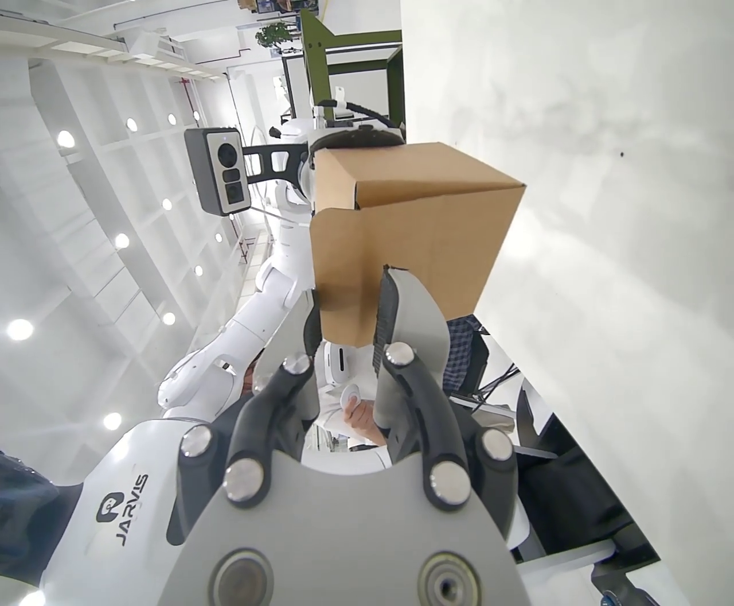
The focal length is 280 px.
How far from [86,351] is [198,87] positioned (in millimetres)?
5254

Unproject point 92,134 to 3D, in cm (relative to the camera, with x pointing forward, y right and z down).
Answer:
(324.2, -348.0, -195.8)

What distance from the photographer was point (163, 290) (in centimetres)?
410.0

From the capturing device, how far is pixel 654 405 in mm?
189

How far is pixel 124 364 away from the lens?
337.0 centimetres

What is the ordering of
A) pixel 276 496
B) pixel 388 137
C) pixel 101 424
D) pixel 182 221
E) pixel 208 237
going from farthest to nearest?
pixel 208 237 → pixel 182 221 → pixel 101 424 → pixel 388 137 → pixel 276 496

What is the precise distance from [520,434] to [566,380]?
68.7 centimetres

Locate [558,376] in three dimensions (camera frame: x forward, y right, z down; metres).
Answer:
(0.292, 0.218, 0.099)

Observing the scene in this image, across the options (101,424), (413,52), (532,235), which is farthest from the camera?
(101,424)

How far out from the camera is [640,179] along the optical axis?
0.563 feet

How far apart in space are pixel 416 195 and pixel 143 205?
5.188 meters

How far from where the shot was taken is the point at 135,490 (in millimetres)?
283

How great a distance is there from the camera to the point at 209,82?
519.2 cm

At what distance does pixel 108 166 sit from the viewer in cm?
343.2

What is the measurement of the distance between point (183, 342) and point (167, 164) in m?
3.047

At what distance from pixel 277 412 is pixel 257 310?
51.2 centimetres

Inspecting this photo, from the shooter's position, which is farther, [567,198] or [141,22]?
[141,22]

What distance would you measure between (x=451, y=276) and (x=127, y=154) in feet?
17.649

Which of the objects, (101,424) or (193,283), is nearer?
(101,424)

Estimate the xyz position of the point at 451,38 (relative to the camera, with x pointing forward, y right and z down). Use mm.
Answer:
(339, 116, -324)

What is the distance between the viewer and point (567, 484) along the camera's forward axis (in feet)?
1.821

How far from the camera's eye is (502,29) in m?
0.255
